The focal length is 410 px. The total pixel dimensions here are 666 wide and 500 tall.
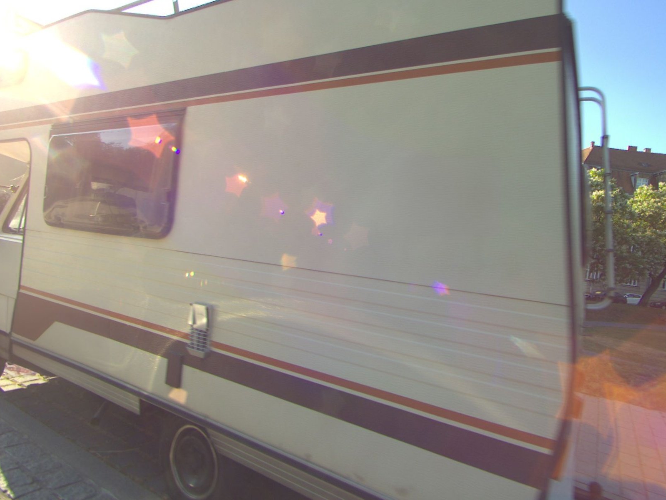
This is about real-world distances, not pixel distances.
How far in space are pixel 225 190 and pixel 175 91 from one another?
0.64 metres

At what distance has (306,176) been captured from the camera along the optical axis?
1.59 m

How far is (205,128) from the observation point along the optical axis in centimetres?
205

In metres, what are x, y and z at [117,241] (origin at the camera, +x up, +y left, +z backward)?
(0.04, 1.21, -2.41)

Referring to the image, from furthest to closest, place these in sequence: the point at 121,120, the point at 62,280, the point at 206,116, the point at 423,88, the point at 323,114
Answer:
the point at 62,280, the point at 121,120, the point at 206,116, the point at 323,114, the point at 423,88

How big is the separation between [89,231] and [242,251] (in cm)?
132

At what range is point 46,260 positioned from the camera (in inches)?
112

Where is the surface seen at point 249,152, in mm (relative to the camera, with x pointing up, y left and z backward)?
(425, 378, -1912)

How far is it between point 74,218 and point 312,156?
2.10 meters

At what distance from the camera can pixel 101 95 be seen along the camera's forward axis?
255cm

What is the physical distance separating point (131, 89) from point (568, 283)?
7.82 ft

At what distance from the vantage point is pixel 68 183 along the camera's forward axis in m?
2.94

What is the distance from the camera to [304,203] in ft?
5.74

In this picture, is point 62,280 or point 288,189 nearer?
point 288,189

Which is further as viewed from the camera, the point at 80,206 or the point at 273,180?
the point at 80,206

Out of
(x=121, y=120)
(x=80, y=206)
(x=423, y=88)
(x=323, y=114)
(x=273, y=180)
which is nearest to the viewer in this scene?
(x=423, y=88)

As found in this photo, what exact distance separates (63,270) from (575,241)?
9.38 ft

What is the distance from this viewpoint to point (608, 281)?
8.73ft

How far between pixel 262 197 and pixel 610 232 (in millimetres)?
2322

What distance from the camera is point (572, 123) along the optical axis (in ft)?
3.67

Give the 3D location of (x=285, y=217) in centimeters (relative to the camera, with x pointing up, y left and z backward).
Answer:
(13, 19, -169)

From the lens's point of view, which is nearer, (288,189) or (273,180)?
(288,189)

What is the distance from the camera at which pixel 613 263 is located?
8.49 ft
